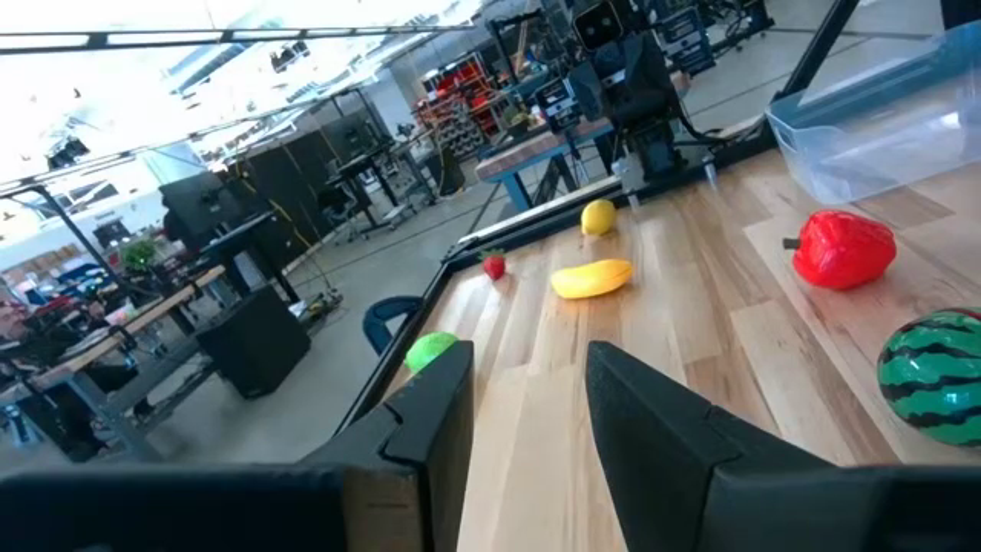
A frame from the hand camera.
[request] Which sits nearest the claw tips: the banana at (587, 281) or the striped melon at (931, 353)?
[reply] striped melon
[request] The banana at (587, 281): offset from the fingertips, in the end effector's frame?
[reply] right 84 mm, down 120 mm and forward 385 mm
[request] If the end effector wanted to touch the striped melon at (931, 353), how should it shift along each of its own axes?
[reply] right 177 mm, down 46 mm and forward 92 mm
